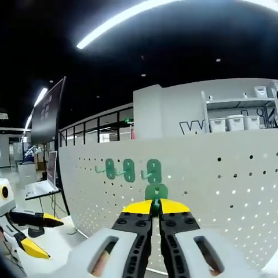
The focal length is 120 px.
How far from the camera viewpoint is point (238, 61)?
4.820 ft

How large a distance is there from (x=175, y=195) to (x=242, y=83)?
3.13 meters

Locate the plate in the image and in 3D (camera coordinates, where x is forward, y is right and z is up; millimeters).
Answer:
(222, 179), at (140, 119, -59)

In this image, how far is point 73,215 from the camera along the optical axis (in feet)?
1.26

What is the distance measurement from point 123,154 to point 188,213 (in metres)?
0.17

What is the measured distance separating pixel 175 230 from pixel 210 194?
12.8cm

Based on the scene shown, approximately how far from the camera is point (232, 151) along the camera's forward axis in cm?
13.5

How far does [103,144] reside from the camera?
0.26m

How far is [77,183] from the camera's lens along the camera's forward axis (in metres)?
0.33

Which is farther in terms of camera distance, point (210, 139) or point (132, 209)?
point (210, 139)

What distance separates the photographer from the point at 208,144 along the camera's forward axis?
15.5cm

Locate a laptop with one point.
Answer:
(42,188)

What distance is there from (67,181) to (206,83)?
3014mm

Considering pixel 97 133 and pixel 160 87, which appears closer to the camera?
pixel 160 87

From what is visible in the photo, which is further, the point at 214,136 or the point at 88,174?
the point at 88,174

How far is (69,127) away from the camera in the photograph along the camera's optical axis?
17.900 ft

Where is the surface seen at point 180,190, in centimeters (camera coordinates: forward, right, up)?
(17.3, 6.4, -8.1)

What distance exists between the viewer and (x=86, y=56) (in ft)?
6.00

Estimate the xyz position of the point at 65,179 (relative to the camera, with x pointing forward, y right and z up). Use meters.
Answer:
(0.389, -0.284, -0.148)
